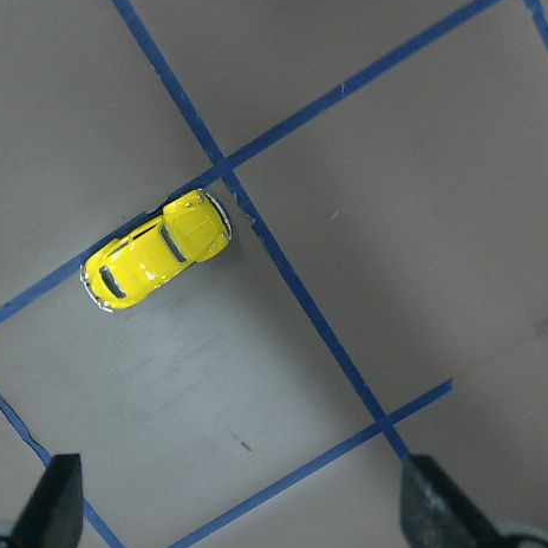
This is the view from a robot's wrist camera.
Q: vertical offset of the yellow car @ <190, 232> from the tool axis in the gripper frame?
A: 6.0 centimetres up.
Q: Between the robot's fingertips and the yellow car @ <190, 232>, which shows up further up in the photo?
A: The yellow car @ <190, 232>.
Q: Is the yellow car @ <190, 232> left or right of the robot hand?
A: Left.
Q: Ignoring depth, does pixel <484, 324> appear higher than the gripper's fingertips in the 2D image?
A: Yes.
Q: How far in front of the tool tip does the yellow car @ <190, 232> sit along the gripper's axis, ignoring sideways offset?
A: Around 22.4 centimetres.
